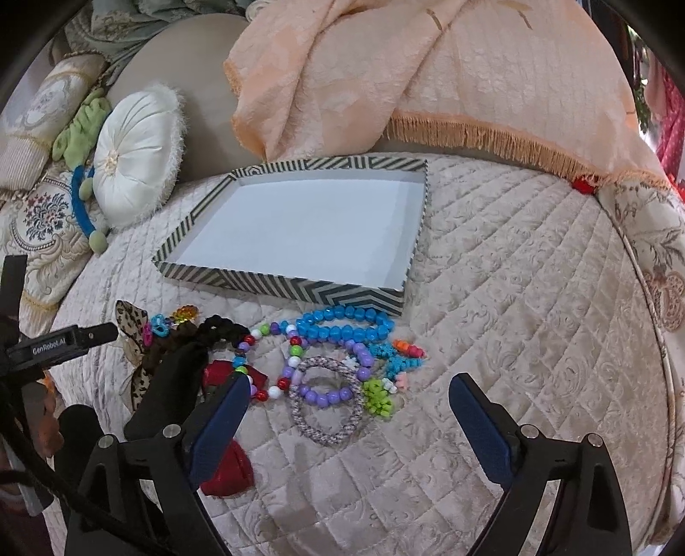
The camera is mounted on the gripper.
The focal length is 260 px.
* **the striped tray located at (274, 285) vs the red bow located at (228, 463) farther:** The striped tray
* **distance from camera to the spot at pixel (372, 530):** 12.1 centimeters
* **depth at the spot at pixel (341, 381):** 19.0 centimeters
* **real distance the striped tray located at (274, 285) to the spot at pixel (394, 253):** 12.0 centimeters
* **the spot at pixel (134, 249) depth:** 40.6 centimeters
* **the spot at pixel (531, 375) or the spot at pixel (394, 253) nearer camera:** The spot at pixel (531, 375)
